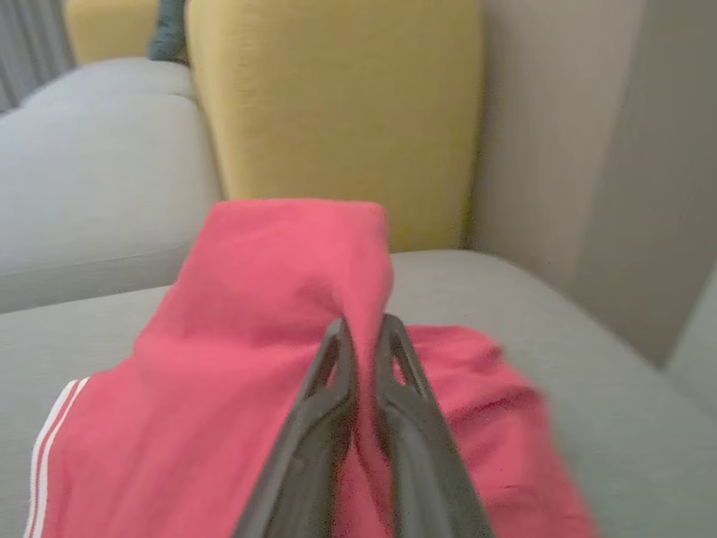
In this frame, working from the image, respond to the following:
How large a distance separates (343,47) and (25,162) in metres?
0.642

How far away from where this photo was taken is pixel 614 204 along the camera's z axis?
16.79 inches

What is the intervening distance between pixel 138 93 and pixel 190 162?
0.737 metres

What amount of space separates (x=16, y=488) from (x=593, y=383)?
0.351 m

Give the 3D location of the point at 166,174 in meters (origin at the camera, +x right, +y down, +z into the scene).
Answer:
(-0.322, -0.158, 0.755)

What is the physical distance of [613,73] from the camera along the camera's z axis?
1.249 ft

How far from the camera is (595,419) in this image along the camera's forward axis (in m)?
0.267

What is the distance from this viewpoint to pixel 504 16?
497mm

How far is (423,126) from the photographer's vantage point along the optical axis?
0.528 m

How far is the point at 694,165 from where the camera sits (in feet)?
1.351

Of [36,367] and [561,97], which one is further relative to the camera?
[561,97]

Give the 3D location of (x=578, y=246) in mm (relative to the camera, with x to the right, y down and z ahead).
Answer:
(222, -22, 449)

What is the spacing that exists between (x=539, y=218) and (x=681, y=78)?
0.576ft

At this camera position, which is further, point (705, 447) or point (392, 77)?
point (392, 77)

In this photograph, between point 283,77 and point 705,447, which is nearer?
point 705,447

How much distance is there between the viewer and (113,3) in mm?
2275

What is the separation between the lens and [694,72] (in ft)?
1.217
